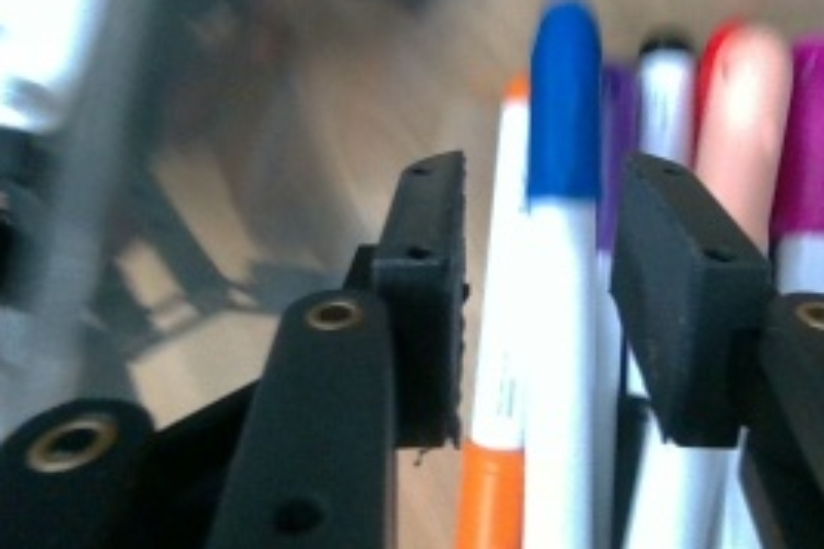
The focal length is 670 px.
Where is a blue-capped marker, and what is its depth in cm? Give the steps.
Location: (563, 183)
Endpoints: (531, 274), (593, 275)
Size in pixels = sqrt((593 - 531)**2 + (275 - 274)**2) = 62 px
True size ~ 1.3 cm
Depth = focal length * true size / size in pixels = 670 * 1.3 / 62 = 14.0 cm
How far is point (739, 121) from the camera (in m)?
0.150
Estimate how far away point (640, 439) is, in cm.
14.2
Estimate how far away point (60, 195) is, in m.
0.167
